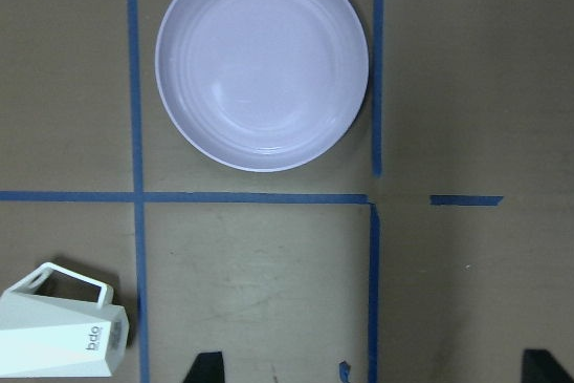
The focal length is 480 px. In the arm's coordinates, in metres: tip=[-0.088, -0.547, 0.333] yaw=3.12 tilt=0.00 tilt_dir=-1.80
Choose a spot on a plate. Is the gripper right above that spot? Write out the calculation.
Plate: pixel (262, 47)
Where the gripper would land: (350, 204)
Offset right in the picture ≈ -0.084 m
Offset up in the picture ≈ 0.156 m
Picture right, in the arm's axes = (cos(yaw), sin(yaw)) = (cos(3.12), sin(3.12)) = (-1.000, 0.022)
Picture up, in the arm's axes = (-sin(yaw), cos(yaw)) = (-0.022, -1.000)
Move = offset right · picture right + offset up · picture up = -0.084 · (-1.000, 0.022) + 0.156 · (-0.022, -1.000) = (0.081, -0.158) m
Target = tip + move = (-0.088, -0.547) + (0.081, -0.158) = (-0.007, -0.705) m
Distance to move = √(0.081² + (-0.158)²) = 0.178 m
Lined up (within 0.02 m)? 0.178 ≥ 0.02, so no
